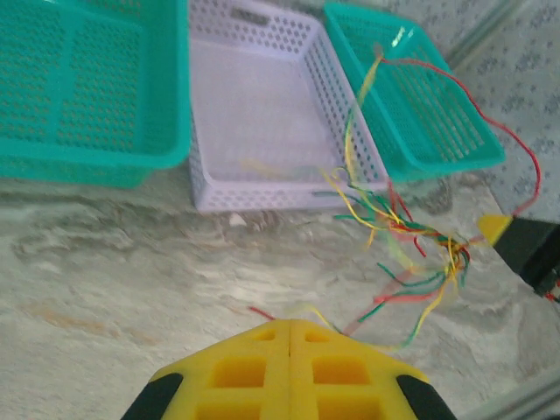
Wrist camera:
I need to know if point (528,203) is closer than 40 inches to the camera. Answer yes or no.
Yes.
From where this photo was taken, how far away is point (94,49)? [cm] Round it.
45 centimetres.
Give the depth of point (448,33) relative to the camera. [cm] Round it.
79 centimetres.
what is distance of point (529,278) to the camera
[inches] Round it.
13 inches.
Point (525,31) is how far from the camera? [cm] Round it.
73 centimetres.
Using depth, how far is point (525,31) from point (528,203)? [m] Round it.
0.37 metres.
